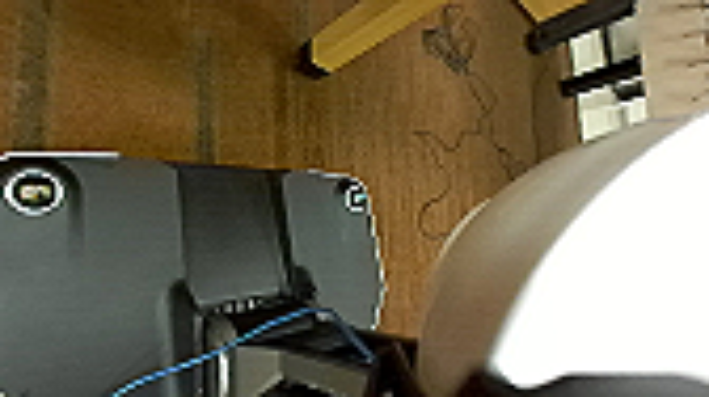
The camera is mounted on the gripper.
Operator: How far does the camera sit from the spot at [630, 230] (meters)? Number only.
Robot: 0.103
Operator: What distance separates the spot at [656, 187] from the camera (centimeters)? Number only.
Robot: 10.3
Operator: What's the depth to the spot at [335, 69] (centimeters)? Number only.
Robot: 122.6
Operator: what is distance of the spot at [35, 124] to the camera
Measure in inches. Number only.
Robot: 27.4
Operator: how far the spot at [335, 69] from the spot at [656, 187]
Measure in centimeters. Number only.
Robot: 120.4
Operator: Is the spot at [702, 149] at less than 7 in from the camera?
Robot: Yes.
